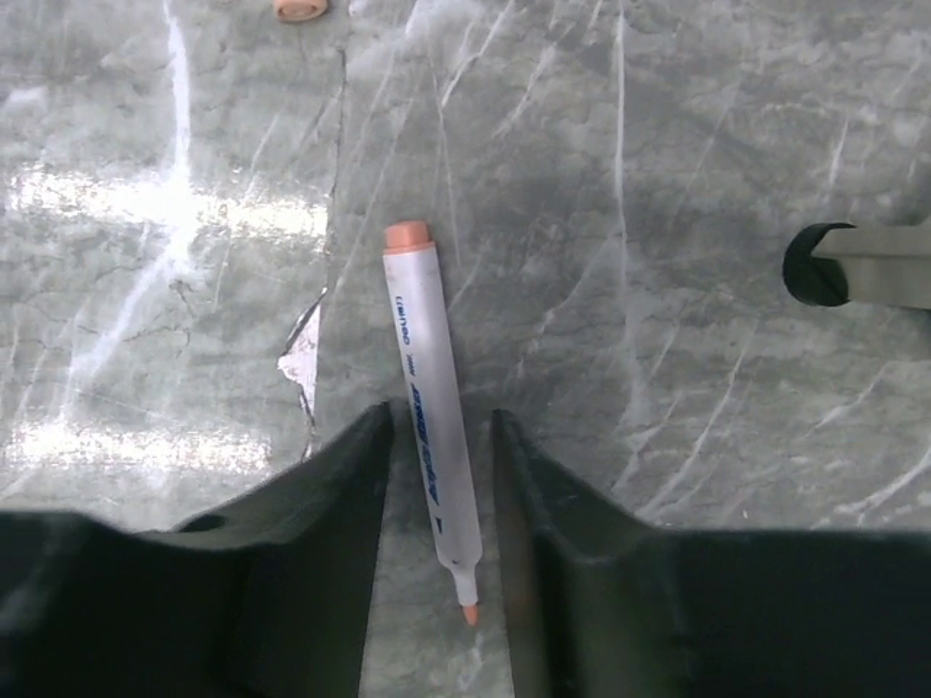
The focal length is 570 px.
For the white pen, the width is 12 mm.
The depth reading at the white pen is 136 mm.
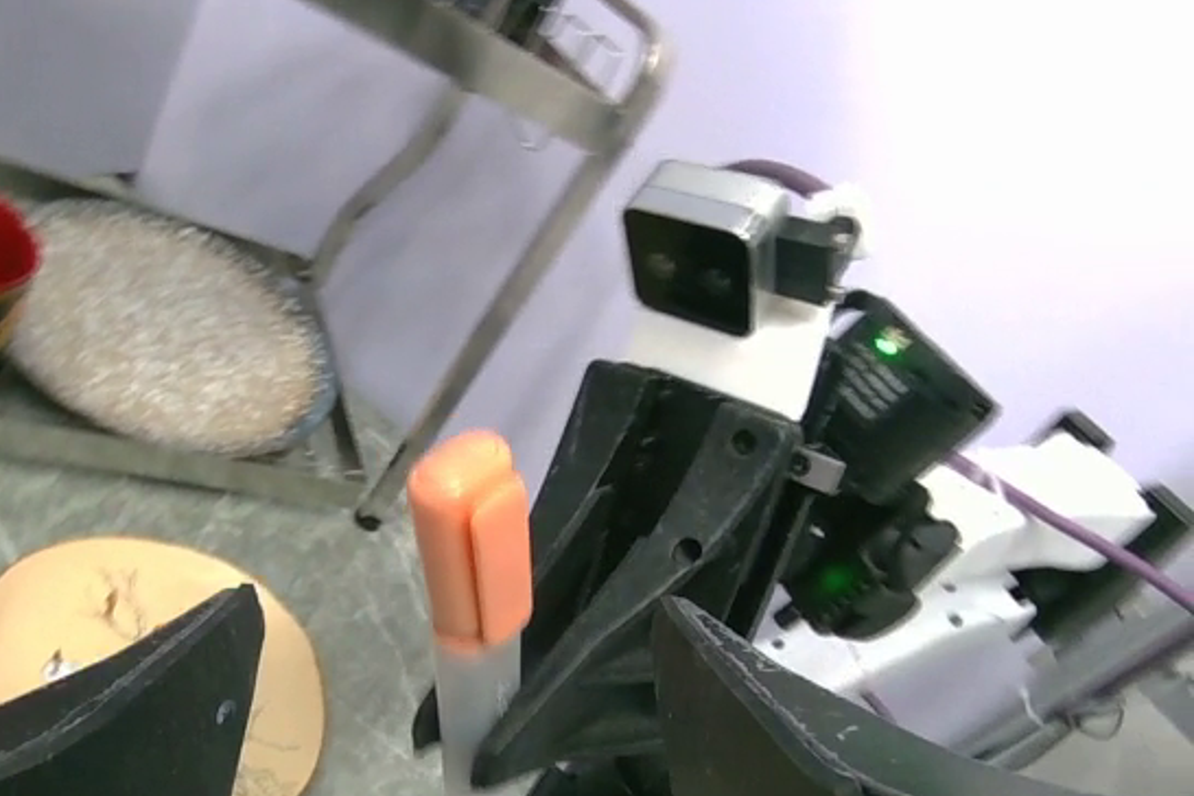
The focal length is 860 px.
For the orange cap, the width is 23 mm.
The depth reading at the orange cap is 159 mm.
